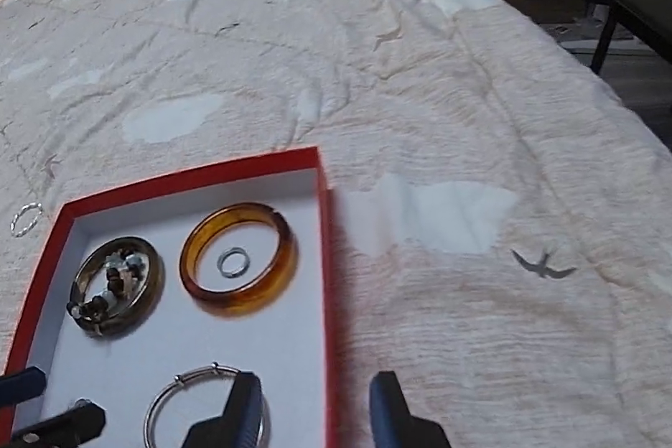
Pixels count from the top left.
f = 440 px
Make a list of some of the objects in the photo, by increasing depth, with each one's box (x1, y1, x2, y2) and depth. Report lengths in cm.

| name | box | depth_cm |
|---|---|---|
| amber bangle | [179, 202, 297, 315] | 25.1 |
| dark brown bangle | [67, 237, 164, 336] | 26.4 |

